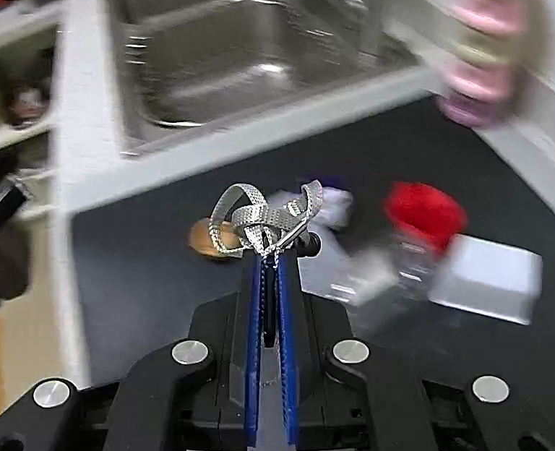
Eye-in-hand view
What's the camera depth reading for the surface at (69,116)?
Maybe 54.7 centimetres.
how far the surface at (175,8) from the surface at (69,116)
Somewhere around 62.9 centimetres.
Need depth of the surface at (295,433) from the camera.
Its depth is about 7.0 centimetres.
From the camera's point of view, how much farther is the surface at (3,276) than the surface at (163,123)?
74.2 centimetres, approximately.
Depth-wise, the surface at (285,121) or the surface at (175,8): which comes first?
It looks like the surface at (285,121) is nearer.
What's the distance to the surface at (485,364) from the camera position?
About 30.3 centimetres.
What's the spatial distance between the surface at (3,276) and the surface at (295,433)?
They're about 151.3 centimetres apart.
